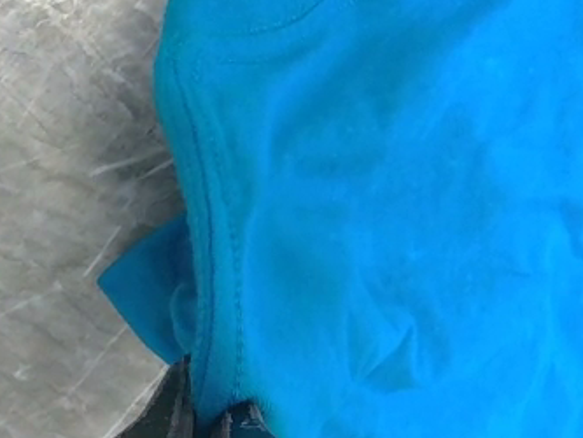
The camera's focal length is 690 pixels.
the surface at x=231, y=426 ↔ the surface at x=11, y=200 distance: 0.13 meters
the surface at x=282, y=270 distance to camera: 0.23 meters
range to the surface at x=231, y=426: 0.10 meters
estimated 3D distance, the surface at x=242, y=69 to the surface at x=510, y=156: 0.11 meters
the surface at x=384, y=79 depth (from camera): 0.24 meters
